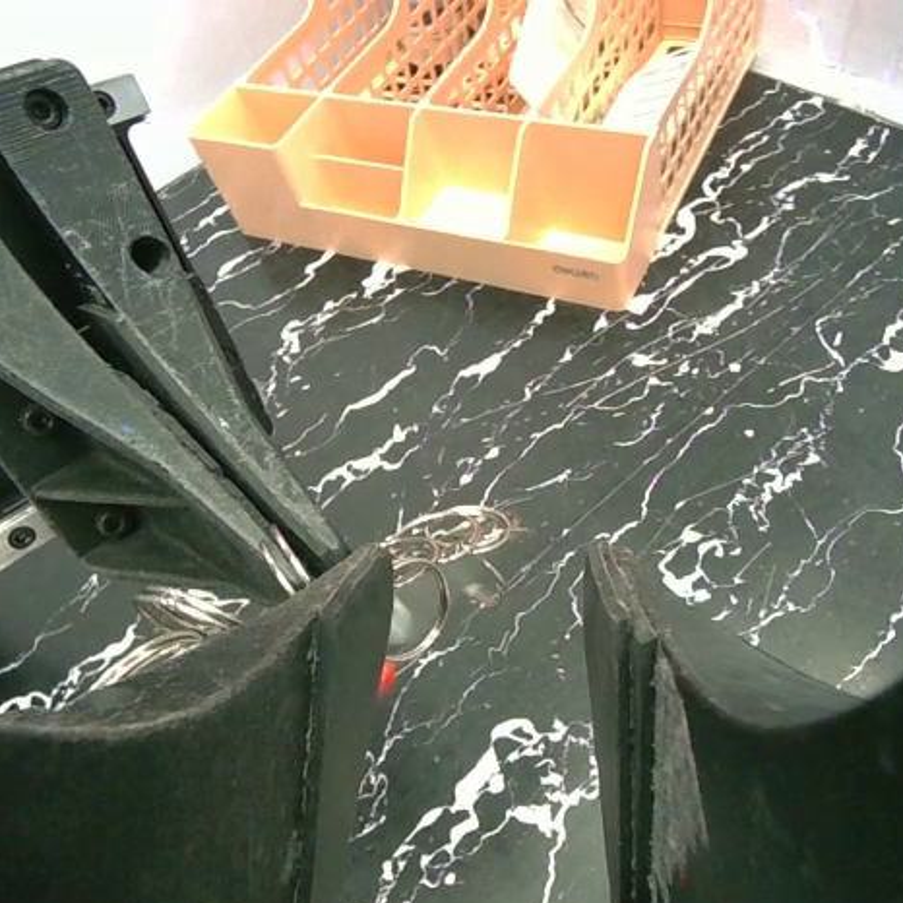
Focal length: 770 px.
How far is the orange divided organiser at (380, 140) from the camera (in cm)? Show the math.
Actual size ≈ 35.8 cm
Opposite edges: (200, 155), (700, 155)
Size in pixels = 700 − 200 = 500 px
Distance = focal length × actual size ÷ size in pixels = 770 × 35.8 ÷ 500 = 55.1 cm
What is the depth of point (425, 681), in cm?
37.6
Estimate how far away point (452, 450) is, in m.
0.452
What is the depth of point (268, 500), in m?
0.147
